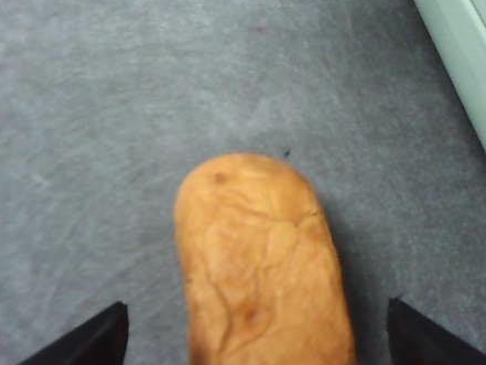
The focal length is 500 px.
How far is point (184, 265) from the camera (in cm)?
14.6
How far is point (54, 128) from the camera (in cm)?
21.1
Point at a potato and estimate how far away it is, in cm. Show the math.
Location: (268, 334)
Opposite edges: (188, 311), (341, 291)
Size in pixels = sqrt((341 - 188)**2 + (311 - 291)**2) = 154 px
Physical size ~ 4.3 cm
Depth = focal length * physical size / size in pixels = 500 * 4.3 / 154 = 14.0 cm
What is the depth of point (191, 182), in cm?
16.2
